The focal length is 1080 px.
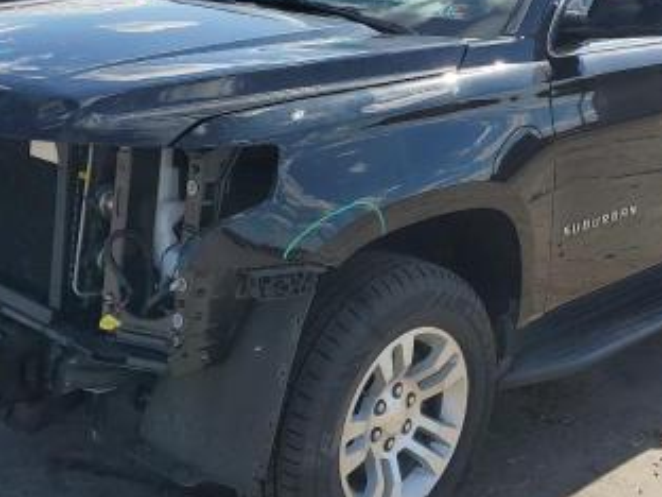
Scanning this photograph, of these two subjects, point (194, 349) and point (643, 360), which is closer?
point (194, 349)

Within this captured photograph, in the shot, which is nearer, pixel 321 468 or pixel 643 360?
pixel 321 468

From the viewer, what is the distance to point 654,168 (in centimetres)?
386

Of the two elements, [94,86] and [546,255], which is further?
[546,255]

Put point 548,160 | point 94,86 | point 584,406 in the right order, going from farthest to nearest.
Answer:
point 584,406 > point 548,160 > point 94,86

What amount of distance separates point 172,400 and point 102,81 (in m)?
0.80

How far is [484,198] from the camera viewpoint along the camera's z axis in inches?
124

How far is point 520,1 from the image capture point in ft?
11.2

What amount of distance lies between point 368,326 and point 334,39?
865 millimetres

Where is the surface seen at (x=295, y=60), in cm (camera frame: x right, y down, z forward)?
(-9, -50, 284)

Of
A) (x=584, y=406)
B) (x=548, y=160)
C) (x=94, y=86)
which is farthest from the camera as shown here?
(x=584, y=406)

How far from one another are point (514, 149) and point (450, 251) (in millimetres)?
418

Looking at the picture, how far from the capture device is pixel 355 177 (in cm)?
279

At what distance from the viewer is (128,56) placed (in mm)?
2764

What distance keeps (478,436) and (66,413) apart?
1288 millimetres

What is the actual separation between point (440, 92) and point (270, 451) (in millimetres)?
1092

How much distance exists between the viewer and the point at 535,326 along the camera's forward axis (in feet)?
12.1

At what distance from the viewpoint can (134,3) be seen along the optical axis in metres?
3.73

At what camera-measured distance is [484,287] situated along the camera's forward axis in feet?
11.6

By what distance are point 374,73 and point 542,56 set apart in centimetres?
69

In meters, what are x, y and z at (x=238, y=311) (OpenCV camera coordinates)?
(-0.23, 0.15, 2.69)

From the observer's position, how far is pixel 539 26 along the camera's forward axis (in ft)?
11.1

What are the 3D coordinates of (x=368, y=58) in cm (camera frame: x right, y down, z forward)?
(10, -53, 296)
